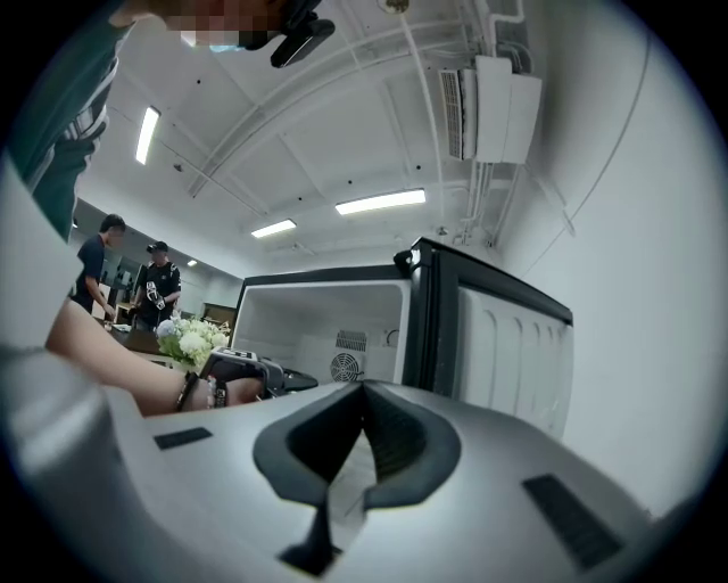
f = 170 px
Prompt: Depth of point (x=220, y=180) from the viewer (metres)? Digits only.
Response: 2.258

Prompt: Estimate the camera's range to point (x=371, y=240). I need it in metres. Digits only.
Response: 3.417

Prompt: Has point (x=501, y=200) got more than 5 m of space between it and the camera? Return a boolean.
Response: False

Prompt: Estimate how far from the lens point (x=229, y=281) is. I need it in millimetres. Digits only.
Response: 4451

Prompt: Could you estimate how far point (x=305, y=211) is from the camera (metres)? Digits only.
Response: 2.913

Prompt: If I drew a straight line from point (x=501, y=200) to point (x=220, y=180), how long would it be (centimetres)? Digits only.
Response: 474.2

